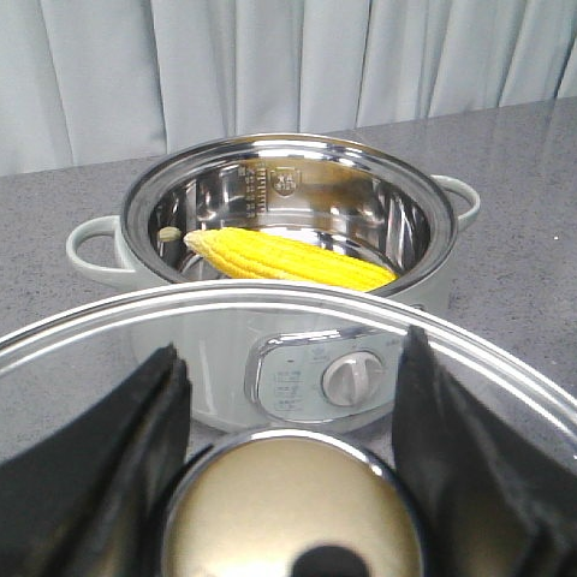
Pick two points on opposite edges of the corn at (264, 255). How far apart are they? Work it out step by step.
Actual size ≈ 15.6 cm
Opposite edges: (190, 248), (384, 268)
Apparent size = sqrt((384 - 190)^2 + (268 - 248)^2) = 195 px
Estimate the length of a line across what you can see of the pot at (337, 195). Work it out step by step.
Actual size ≈ 22.9 cm
Opposite edges: (123, 206), (460, 231)
Apparent size = sqrt((460 - 123)^2 + (231 - 206)^2) = 338 px
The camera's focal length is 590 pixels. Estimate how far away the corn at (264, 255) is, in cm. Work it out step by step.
Distance = focal length * actual size / apparent size = 590 * 15.6 / 195 = 47.2 cm
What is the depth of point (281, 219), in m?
0.532
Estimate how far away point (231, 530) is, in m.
0.090
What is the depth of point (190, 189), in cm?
47.5
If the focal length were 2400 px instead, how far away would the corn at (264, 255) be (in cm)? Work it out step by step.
Distance = focal length * actual size / apparent size = 2400 * 15.6 / 195 = 192.0 cm
